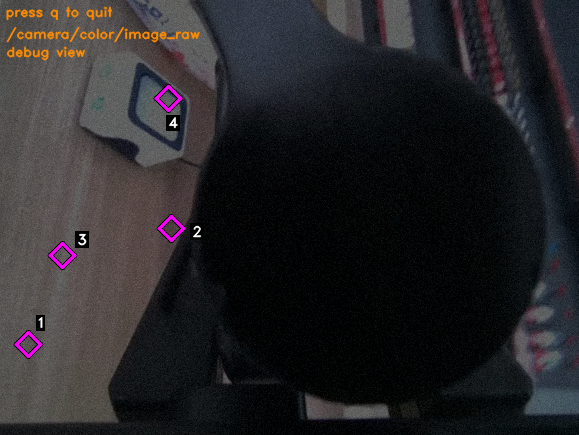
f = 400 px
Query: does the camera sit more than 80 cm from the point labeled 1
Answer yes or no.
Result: No.
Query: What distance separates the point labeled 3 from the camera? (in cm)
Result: 39.0 cm.
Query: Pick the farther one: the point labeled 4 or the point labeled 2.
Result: The point labeled 2.
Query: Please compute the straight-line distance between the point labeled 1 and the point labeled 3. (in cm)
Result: 9.1 cm.
